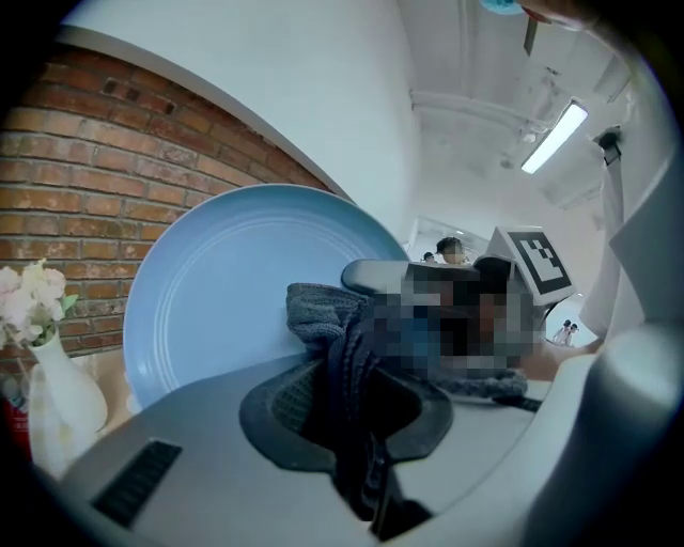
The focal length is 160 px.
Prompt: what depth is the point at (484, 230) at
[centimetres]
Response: It's 273.1 centimetres away.

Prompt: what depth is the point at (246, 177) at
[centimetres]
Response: It's 51.4 centimetres away.

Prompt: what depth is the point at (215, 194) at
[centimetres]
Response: It's 44.3 centimetres away.

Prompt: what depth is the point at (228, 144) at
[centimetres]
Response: It's 39.6 centimetres away.

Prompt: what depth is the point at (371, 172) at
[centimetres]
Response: It's 108.4 centimetres away.

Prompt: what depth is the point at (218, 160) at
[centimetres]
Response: It's 39.8 centimetres away.

